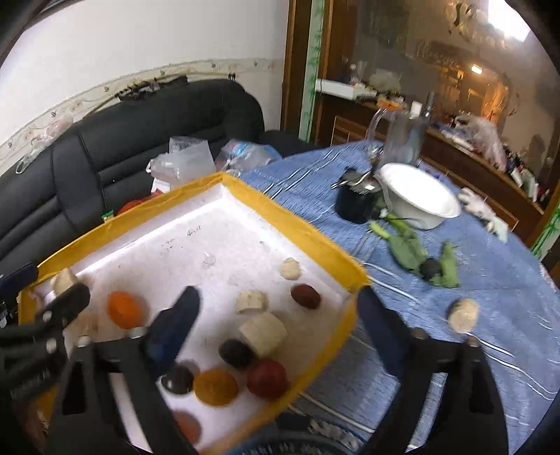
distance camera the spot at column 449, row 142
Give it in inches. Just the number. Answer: 21.4
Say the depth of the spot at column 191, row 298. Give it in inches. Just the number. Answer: 3.6
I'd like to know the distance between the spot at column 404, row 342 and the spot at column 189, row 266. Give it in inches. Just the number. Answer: 7.9
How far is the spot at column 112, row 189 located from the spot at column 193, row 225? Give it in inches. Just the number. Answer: 27.3
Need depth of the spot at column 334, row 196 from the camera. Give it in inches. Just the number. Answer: 12.9
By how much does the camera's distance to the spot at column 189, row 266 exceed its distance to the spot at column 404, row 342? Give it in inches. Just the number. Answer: 5.8
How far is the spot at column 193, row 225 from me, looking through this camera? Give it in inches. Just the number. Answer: 9.8
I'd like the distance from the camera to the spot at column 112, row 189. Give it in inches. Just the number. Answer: 25.7
